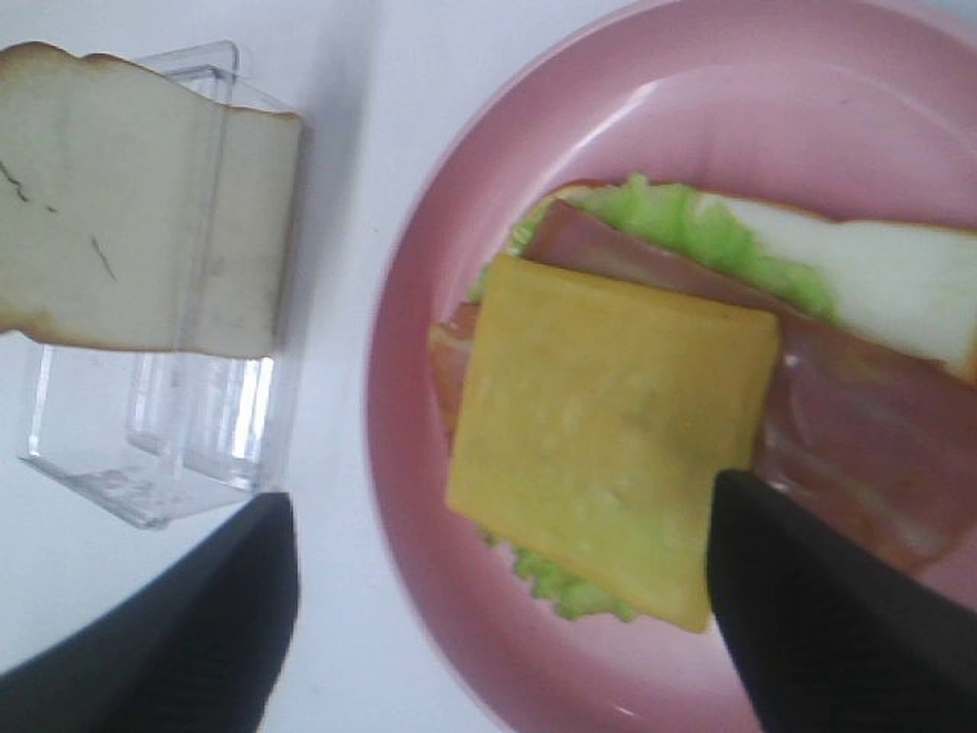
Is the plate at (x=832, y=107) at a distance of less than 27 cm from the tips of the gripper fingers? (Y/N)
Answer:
Y
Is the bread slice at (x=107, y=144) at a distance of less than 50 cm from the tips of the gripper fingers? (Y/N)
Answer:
Y
